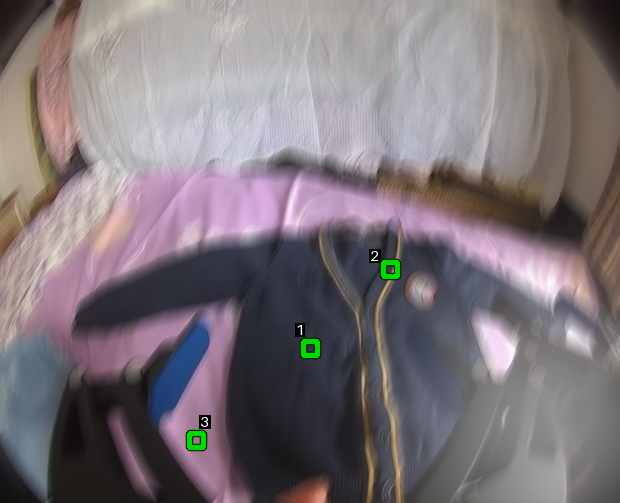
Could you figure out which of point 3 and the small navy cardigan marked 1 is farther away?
The small navy cardigan marked 1.
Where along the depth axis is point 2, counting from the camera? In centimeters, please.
37.7 cm.
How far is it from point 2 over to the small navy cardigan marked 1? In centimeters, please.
19.2 cm.
